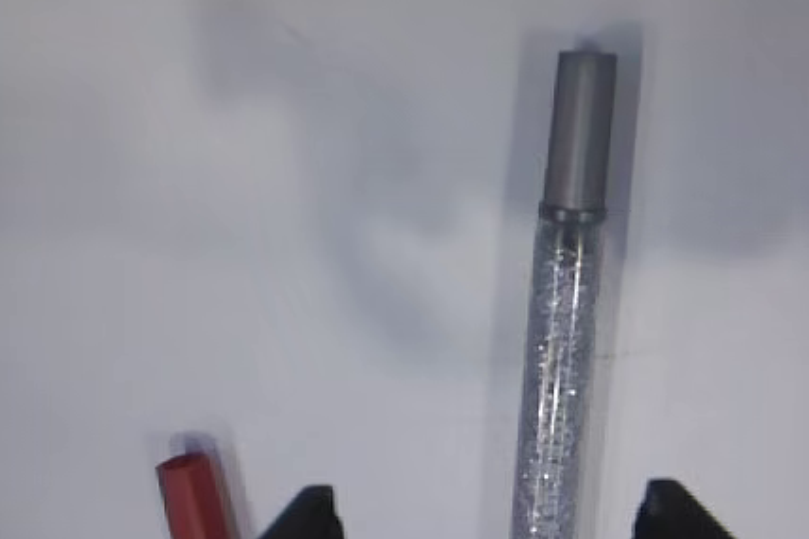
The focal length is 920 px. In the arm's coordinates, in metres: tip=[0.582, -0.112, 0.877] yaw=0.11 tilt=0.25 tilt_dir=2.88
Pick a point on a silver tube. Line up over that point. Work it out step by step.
Silver tube: at (566, 278)
Going straight down, the gripper lands at: (561, 318)
Error right in the image ≈ 0.001 m
Error up in the image ≈ 0.009 m
Image right, in the arm's axes = (cos(yaw), sin(yaw)) = (cos(0.11), sin(0.11)) = (0.994, 0.110)
Image up, in the arm's axes = (-sin(yaw), cos(yaw)) = (-0.110, 0.994)
Move = error right × image right + error up × image up = 0.001 × (0.994, 0.110) + 0.009 × (-0.110, 0.994) = (0.000, 0.009) m
New position = tip + move = (0.582, -0.112) + (0.000, 0.009) = (0.582, -0.103) m
Length of the move = √(0.000² + 0.009²) = 0.009 m
Lined up already (within 0.02 m)? 0.009 < 0.02, so yes
